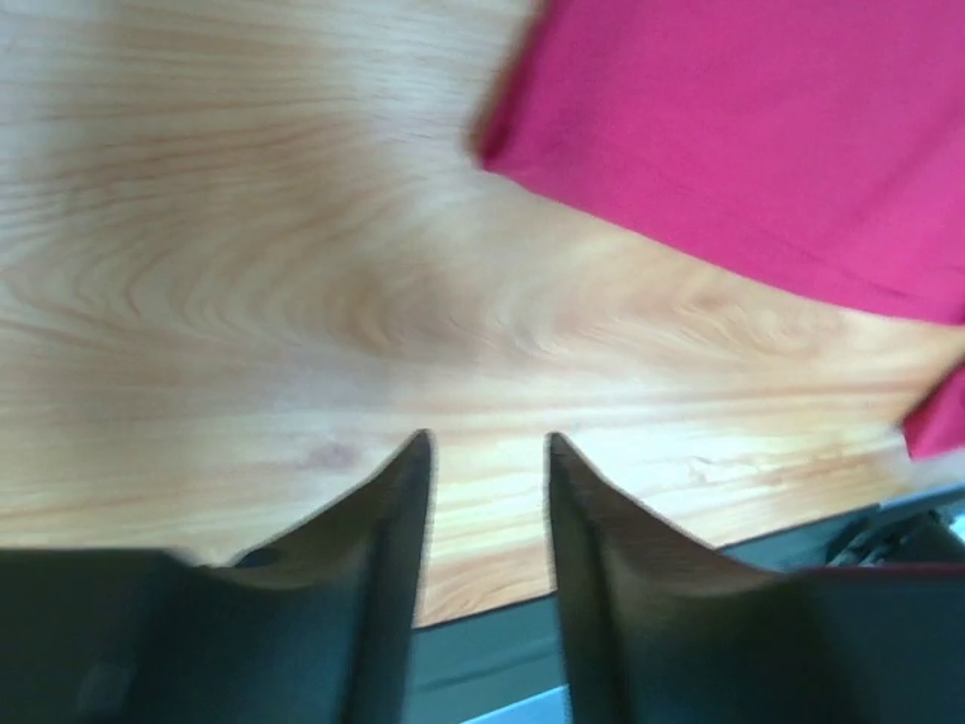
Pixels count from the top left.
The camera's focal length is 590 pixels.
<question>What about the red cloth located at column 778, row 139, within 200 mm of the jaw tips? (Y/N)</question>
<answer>Y</answer>
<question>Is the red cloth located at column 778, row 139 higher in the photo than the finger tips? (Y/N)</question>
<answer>Y</answer>
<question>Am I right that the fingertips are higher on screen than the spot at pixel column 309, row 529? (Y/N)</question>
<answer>Y</answer>
